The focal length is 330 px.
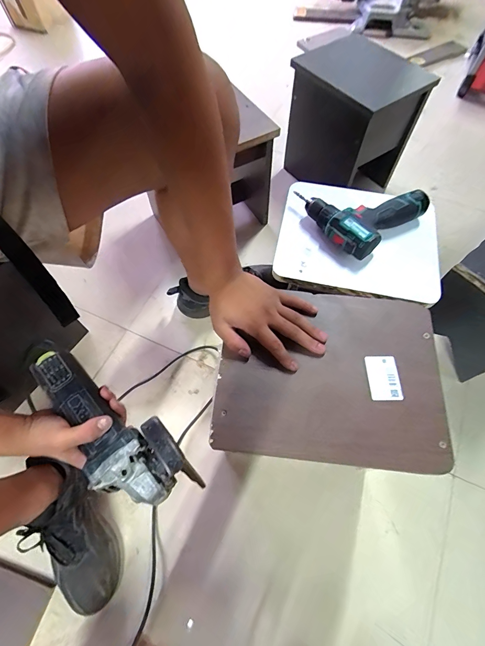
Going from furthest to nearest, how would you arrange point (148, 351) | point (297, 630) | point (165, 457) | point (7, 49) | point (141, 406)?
point (7, 49), point (148, 351), point (141, 406), point (297, 630), point (165, 457)

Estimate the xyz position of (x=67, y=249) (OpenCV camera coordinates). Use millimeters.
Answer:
(-278, -116, 518)

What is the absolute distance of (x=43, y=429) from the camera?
38.8 cm

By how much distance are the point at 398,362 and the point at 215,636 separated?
21.91 inches

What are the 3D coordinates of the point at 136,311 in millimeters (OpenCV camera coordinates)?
(-277, -29, 849)

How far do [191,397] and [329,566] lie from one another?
0.414 meters

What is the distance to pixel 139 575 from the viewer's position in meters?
0.600

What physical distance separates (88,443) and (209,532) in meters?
0.357

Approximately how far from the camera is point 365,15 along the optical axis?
1.331m

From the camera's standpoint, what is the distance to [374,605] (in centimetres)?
57.3

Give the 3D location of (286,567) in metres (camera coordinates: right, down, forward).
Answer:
(0.080, 0.440, 0.587)

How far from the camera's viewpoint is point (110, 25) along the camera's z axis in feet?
0.849

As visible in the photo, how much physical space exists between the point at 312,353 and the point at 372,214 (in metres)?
0.330

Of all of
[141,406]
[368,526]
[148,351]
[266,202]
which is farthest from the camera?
[266,202]

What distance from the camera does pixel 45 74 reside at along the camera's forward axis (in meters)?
0.362

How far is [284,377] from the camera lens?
0.444m

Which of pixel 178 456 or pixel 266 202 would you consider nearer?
pixel 178 456

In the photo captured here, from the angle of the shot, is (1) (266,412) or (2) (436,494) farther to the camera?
(2) (436,494)

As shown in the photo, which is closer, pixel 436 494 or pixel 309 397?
pixel 309 397

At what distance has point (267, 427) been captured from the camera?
0.424 m

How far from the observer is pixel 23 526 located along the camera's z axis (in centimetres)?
51.6

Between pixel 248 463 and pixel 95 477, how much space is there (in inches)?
14.45

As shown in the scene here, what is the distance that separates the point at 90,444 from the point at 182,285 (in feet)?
1.435
